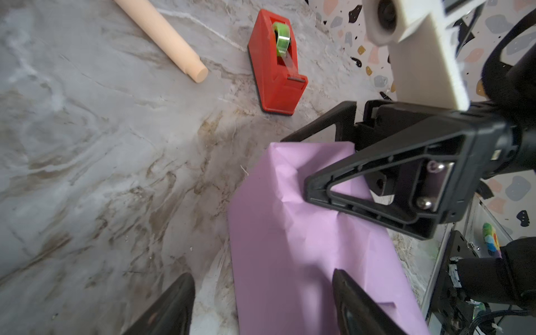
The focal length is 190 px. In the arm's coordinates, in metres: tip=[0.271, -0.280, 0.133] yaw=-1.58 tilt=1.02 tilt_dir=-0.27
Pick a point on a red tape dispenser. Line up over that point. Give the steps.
Red tape dispenser: pixel (281, 84)
Where the gripper would land: (216, 287)
Error right in the image ≈ 0.054 m
Error up in the image ≈ 0.243 m
Image right, in the arm's axes = (cos(yaw), sin(yaw)) = (cos(-1.58), sin(-1.58)) = (-0.009, -1.000)
Image up, in the arm's axes = (-sin(yaw), cos(yaw)) = (1.000, -0.009)
Move = error right * image right + error up * image up = 0.054 * (-0.009, -1.000) + 0.243 * (1.000, -0.009) = (0.243, -0.056) m
Target = tip + move = (0.271, -0.280) + (0.243, -0.056) = (0.514, -0.336) m
Distance to move = sqrt(0.243^2 + (-0.056)^2) = 0.249 m
Lined up before moving (within 0.02 m)? 0.249 >= 0.02, so no
